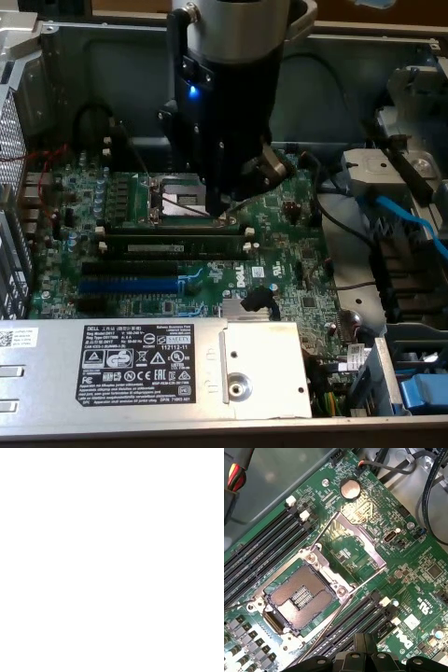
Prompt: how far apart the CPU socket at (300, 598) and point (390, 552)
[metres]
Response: Looks like 0.105 m.

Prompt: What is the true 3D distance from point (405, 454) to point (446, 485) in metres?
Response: My estimate is 0.059 m.

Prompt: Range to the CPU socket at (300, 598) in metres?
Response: 0.216 m from the camera.

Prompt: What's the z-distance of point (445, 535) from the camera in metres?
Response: Depth: 0.222 m.

